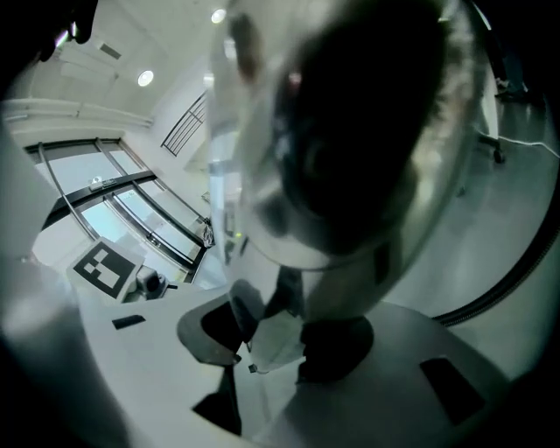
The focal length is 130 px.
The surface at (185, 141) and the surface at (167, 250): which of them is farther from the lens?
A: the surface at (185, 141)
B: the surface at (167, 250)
A
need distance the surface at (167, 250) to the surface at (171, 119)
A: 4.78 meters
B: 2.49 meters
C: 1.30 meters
A
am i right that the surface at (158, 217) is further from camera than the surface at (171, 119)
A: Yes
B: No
B
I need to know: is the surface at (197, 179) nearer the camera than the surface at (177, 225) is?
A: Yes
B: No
B
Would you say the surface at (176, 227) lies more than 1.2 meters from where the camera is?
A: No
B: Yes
B
